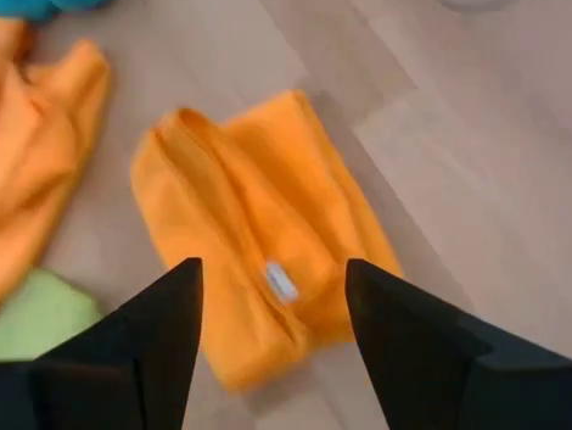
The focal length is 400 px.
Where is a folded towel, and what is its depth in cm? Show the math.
Pixel: (259, 246)
Opposite edges: (211, 121), (321, 348)
Apparent size = √((321 - 211)² + (348 - 121)²) = 252 px
Physical size ≈ 14.5 cm
Depth = focal length × physical size / apparent size = 400 × 14.5 / 252 = 23.0 cm
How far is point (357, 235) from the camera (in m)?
0.218
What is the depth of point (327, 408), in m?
0.223
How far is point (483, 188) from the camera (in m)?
0.218
